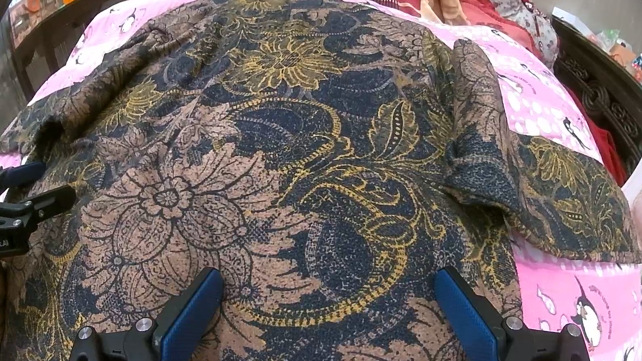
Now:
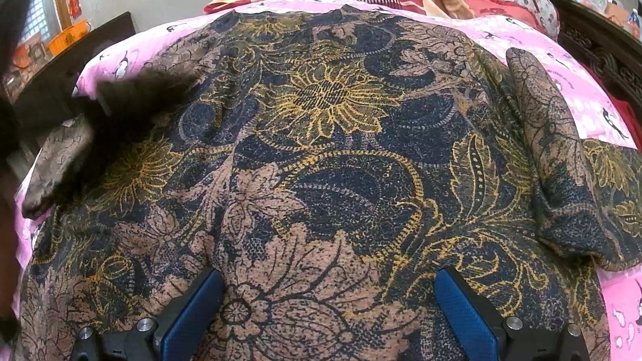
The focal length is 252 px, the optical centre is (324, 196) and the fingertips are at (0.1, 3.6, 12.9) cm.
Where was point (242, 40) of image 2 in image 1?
[233, 12]
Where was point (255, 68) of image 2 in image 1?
[236, 36]
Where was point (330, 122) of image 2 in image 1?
[279, 78]
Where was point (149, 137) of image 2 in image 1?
[141, 82]
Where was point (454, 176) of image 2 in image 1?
[374, 127]
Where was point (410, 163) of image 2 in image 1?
[334, 111]
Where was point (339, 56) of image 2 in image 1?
[305, 33]
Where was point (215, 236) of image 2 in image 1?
[169, 145]
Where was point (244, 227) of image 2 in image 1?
[191, 141]
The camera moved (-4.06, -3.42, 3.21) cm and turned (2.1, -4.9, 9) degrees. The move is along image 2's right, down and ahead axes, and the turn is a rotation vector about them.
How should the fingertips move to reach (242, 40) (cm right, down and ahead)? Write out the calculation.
Same point in image 1: (233, 12)
Lens distortion: too large to triangulate
Depth by eye ≈ 23.8 cm
Right of the camera ≈ -9.5 cm
Down from the camera ≈ -18.1 cm
From the fingertips = (right, down, depth) - fingertips = (-9.5, -18.1, 23.8) - (0.1, 3.6, 12.9) = (-9.6, -21.7, 10.9) cm
Would the fingertips close on that exact spot? no
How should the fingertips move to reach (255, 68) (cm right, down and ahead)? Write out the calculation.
Same point in image 1: (236, 36)
Lens distortion: too large to triangulate
Depth by eye ≈ 20.6 cm
Right of the camera ≈ -6.4 cm
Down from the camera ≈ -11.9 cm
From the fingertips = (right, down, depth) - fingertips = (-6.4, -11.9, 20.6) - (0.1, 3.6, 12.9) = (-6.5, -15.5, 7.7) cm
Would the fingertips close on that exact spot? no
